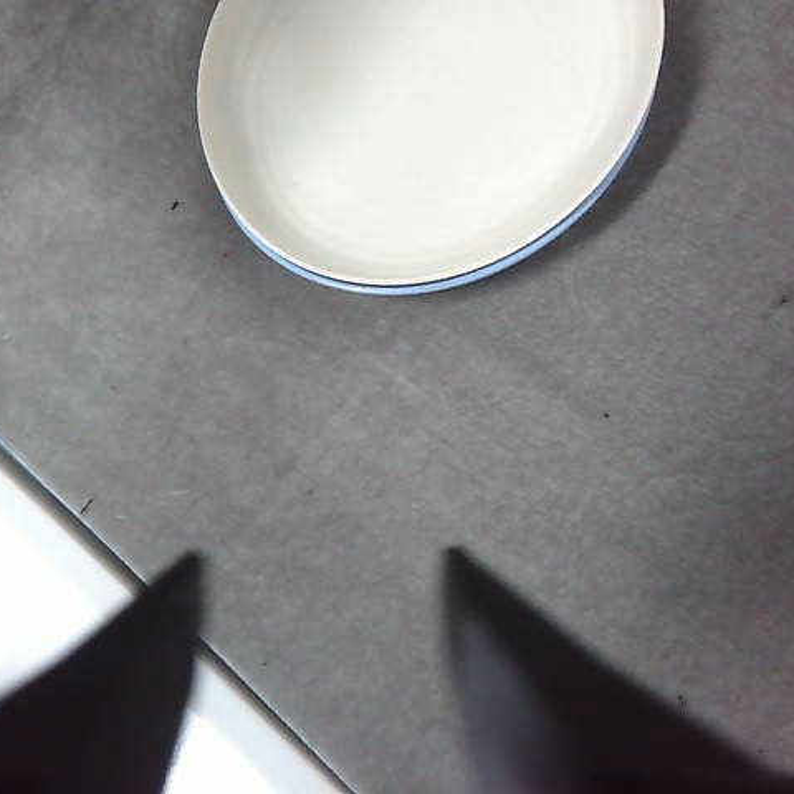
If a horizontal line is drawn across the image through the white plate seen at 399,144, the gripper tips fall below it.
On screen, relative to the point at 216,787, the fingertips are higher.
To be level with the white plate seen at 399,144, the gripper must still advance 25.8 cm.
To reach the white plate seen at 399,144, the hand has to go right.
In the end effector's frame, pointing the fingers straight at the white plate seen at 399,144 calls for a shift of 3.7 cm to the right and 5.5 cm up.
